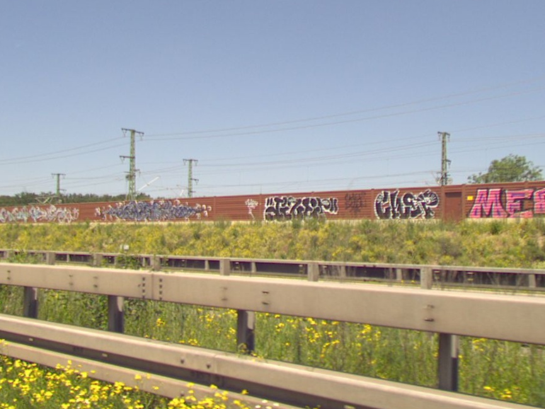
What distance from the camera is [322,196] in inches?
1783

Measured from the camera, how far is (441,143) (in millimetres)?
75263

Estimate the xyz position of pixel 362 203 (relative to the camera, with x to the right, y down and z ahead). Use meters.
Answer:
(6.08, -0.04, 42.86)

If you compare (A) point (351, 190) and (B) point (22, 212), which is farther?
(B) point (22, 212)

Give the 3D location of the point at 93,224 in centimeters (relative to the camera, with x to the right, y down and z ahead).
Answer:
(-1810, 191, 6289)

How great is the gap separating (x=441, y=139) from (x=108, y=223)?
3986 cm

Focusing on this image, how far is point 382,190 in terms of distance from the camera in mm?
42043

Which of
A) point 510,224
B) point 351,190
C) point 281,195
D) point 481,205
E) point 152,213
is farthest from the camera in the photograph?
point 152,213

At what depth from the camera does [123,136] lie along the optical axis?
73427 millimetres

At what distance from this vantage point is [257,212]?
161ft

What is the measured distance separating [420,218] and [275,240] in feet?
32.2

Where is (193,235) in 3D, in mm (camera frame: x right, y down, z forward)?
(-6146, 2339, 48351)

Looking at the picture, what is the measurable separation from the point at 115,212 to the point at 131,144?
1584 centimetres

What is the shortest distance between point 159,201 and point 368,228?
23.2 meters

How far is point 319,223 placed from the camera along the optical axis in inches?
1700

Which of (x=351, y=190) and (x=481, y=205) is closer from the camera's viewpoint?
(x=481, y=205)

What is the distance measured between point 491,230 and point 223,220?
2095 centimetres

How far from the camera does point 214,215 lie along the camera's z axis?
52006 millimetres

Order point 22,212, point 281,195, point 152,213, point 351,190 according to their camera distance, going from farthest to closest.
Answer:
1. point 22,212
2. point 152,213
3. point 281,195
4. point 351,190

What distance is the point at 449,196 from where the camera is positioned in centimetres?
3915

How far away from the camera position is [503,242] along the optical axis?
33.7 m

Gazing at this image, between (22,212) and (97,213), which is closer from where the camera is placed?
(97,213)

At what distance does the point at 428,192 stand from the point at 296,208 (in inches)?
412
